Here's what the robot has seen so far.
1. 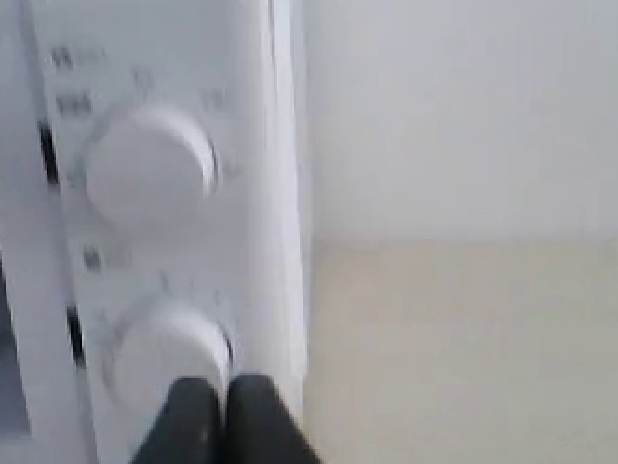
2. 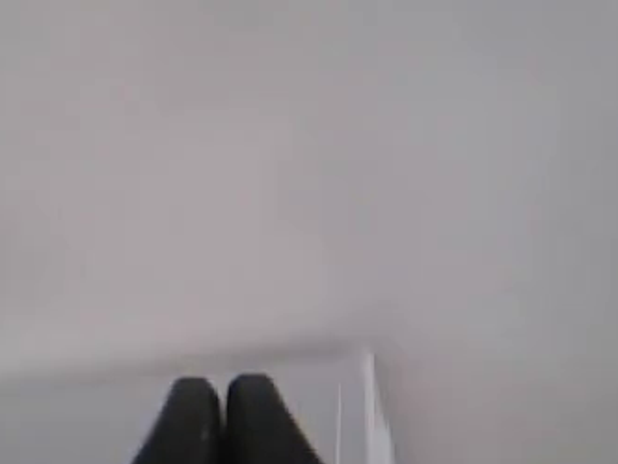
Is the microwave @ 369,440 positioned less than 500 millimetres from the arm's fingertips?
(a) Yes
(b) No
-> a
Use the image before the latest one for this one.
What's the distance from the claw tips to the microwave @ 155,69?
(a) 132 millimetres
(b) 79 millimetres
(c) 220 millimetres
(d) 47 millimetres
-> c
